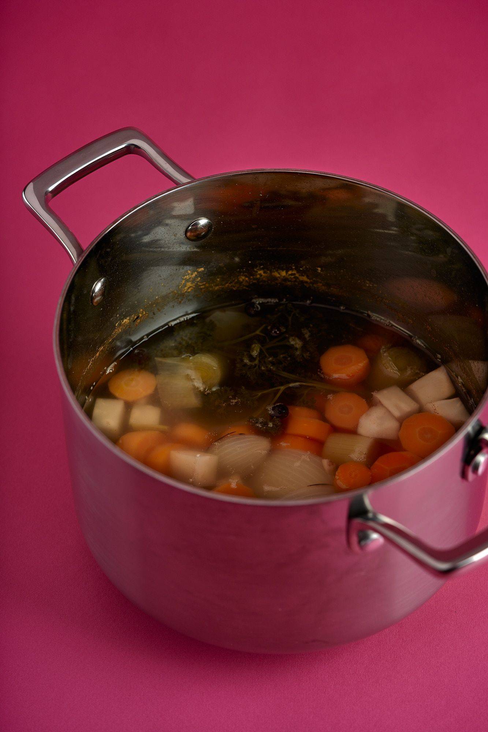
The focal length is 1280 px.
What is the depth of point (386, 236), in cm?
72.5
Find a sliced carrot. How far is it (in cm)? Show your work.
Pixel: (425, 433)
Edges: (400, 440), (452, 426)
Size in pixels = √((452 - 400)² + (440 - 426)²) = 54 px
Physical size ≈ 2.8 cm
Distance = focal length · physical size / size in pixels = 1280 · 2.8 / 54 = 66.4 cm
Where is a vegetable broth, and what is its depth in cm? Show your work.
Pixel: (277, 401)
Edges: (89, 401), (461, 404)
Size in pixels = √((461 - 89)² + (404 - 401)²) = 372 px
Physical size ≈ 20.5 cm
Distance = focal length · physical size / size in pixels = 1280 · 20.5 / 372 = 70.5 cm
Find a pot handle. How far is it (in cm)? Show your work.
Pixel: (85, 167)
Edges: (31, 210), (154, 142)
Size in pixels = √((154 - 31)² + (210 - 142)²) = 141 px
Physical size ≈ 7.5 cm
Distance = focal length · physical size / size in pixels = 1280 · 7.5 / 141 = 68.1 cm
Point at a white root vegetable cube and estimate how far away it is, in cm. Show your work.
Pixel: (431, 387)
Edges: (408, 395), (450, 380)
Size in pixels = √((450 - 408)² + (395 - 380)²) = 45 px
Physical size ≈ 2.5 cm
Distance = focal length · physical size / size in pixels = 1280 · 2.5 / 45 = 71.1 cm
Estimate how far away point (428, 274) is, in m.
0.718
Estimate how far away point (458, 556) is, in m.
0.514
